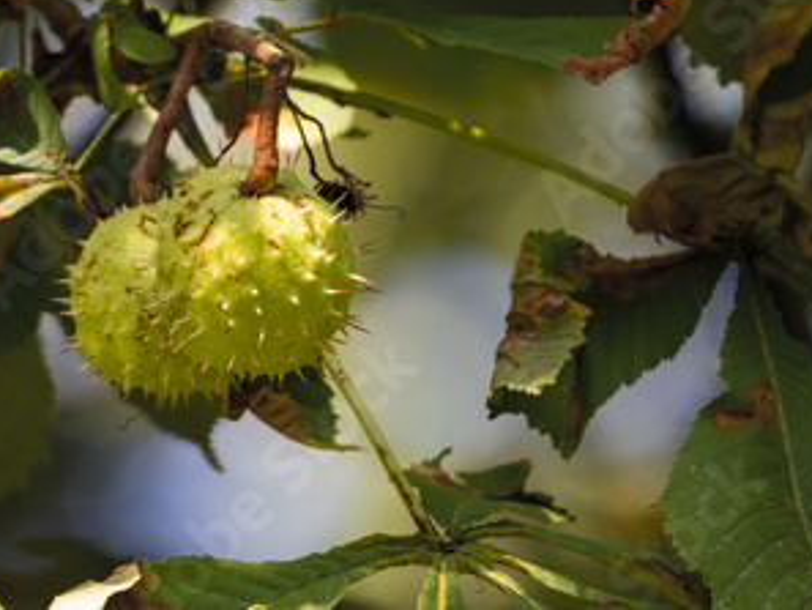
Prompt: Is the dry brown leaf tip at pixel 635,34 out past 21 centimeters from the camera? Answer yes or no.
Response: yes

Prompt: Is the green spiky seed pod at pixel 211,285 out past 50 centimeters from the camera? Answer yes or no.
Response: no

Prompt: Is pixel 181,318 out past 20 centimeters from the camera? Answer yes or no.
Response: yes

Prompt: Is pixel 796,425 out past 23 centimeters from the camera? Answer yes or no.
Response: yes

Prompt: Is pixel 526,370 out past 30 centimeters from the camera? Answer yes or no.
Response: yes

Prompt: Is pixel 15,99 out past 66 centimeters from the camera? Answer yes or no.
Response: no

